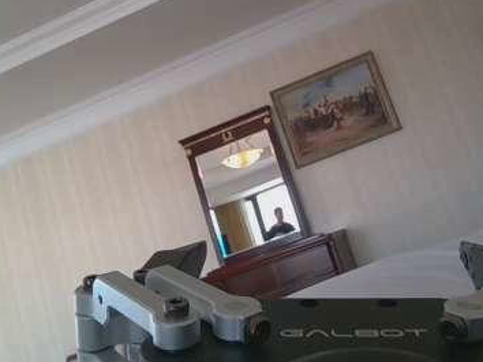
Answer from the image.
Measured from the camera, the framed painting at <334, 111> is three hundred eighty centimetres away.
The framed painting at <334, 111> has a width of seventy-eight centimetres.
